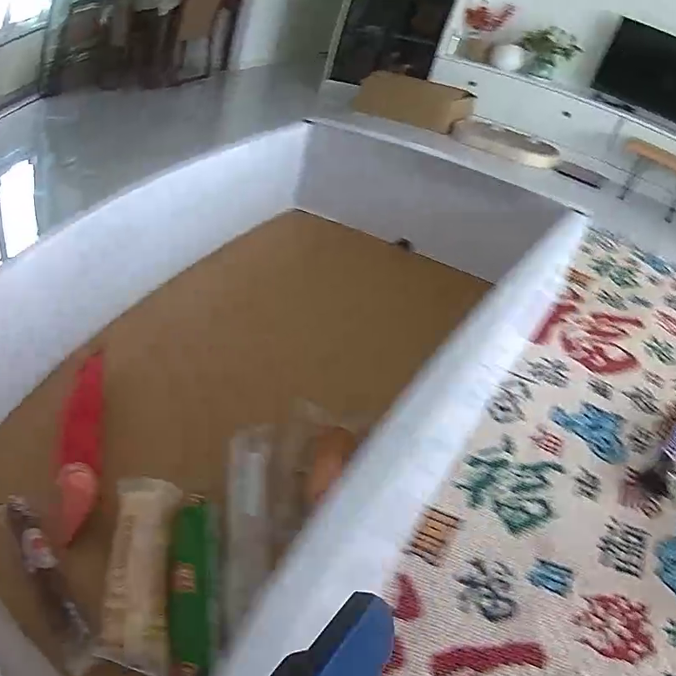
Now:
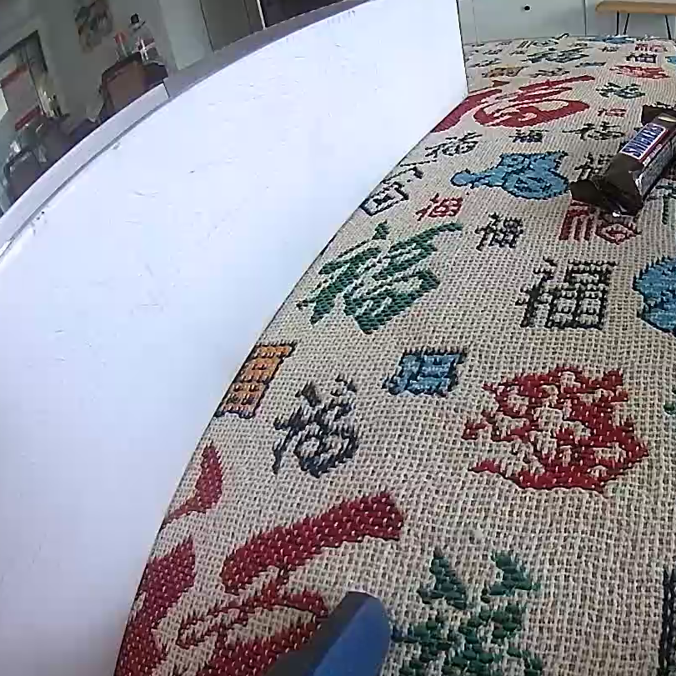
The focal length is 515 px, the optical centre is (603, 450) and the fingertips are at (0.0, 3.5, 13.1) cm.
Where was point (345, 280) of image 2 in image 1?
[488, 480]
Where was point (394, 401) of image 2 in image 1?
[536, 590]
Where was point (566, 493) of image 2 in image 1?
[619, 662]
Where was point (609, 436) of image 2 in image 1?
[639, 638]
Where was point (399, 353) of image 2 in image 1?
[534, 558]
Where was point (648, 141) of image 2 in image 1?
out of view
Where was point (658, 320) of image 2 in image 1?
[666, 579]
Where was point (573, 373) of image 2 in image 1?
[624, 600]
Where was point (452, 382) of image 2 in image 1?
[566, 588]
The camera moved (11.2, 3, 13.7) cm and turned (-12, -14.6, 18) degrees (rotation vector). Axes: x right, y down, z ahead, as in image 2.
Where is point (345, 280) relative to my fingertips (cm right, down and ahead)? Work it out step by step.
Match in image 1: (488, 480)
Lens distortion: too large to triangulate
Estimated depth ≈ 18.2 cm
Right of the camera ≈ -10.5 cm
Down from the camera ≈ -6.9 cm
From the fingertips = (right, down, depth) - fingertips = (-10.5, -6.9, 18.2) - (0.0, 3.5, 13.1) = (-10.5, -10.4, 5.1) cm
Between the fingers? no
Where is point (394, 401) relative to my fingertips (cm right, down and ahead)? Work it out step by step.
Match in image 1: (536, 590)
Lens distortion: small
Corrected for the turn = (536, 590) rotated by (12, 14.6, -18) degrees = (695, 474)
Disparity in x = 695 - 394 = 301 px
Pixels from centre = 695 - 603 = 92 px
Depth = (focal length · move right - pixels from centre · move ahead) / disparity = (515 · 11.2 - 92 · 13.7) / 301 = (5768 - 1260.4) / 301 = 4507.6 / 301 = 15.0 cm
Right of the camera ≈ -6.5 cm
Down from the camera ≈ -1.5 cm
From the fingertips = (right, down, depth) - fingertips = (-6.5, -1.5, 15.0) - (0.0, 3.5, 13.1) = (-6.5, -5.0, 1.9) cm
Between the fingers? no
